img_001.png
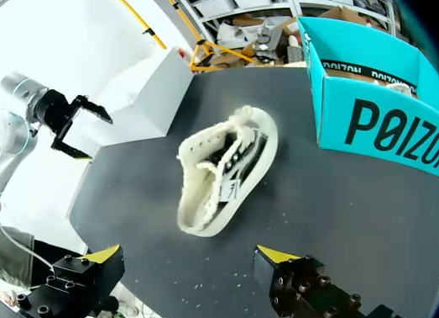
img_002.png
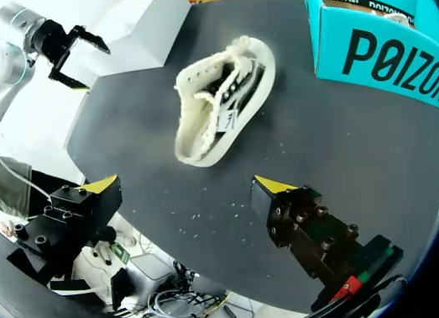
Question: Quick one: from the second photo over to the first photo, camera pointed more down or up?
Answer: up

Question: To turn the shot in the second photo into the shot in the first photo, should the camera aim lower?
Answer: no

